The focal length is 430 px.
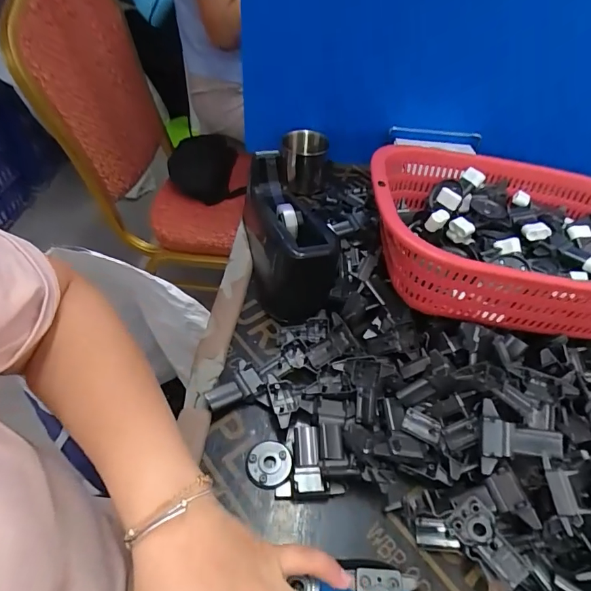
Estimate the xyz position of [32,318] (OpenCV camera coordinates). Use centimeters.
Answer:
(-16.7, 1.5, 27.3)

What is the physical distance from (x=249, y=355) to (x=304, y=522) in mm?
171

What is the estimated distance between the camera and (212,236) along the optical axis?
1027mm

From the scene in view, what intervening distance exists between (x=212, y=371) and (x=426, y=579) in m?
0.259

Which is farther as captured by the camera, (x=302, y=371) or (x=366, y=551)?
(x=302, y=371)

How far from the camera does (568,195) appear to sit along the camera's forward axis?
21.39 inches

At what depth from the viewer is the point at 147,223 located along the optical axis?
1832mm

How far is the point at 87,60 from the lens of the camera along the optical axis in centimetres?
106.0

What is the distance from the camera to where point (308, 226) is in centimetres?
48.5

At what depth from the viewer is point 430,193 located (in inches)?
21.40

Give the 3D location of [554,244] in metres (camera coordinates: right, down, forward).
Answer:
(0.281, -0.056, 0.465)

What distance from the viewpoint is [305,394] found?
415mm

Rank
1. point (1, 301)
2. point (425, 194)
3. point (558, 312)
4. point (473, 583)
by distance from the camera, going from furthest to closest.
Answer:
point (425, 194) > point (558, 312) > point (473, 583) > point (1, 301)

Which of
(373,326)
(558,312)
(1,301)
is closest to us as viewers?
(1,301)

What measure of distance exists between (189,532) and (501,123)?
667mm

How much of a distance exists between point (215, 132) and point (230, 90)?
15.5 centimetres

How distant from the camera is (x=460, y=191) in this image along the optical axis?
500 millimetres

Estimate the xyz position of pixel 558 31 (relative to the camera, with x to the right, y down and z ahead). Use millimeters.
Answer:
(294, -296, 480)

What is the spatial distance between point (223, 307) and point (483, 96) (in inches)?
17.46

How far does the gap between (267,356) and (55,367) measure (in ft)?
0.688

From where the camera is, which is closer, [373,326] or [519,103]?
[373,326]

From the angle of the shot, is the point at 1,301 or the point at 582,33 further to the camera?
the point at 582,33

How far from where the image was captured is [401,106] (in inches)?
24.71
